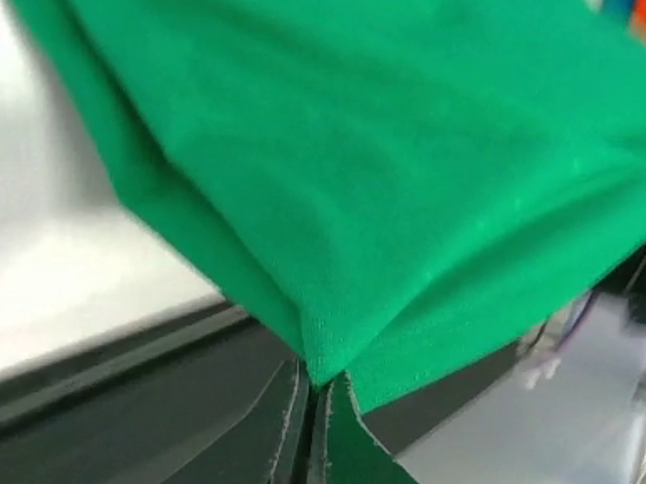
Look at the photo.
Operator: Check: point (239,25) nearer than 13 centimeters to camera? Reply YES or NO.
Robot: NO.
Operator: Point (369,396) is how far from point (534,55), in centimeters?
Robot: Approx. 15.9 centimeters.
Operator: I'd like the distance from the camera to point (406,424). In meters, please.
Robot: Approx. 0.408 meters.
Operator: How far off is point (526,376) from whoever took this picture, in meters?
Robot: Approx. 0.516 meters.
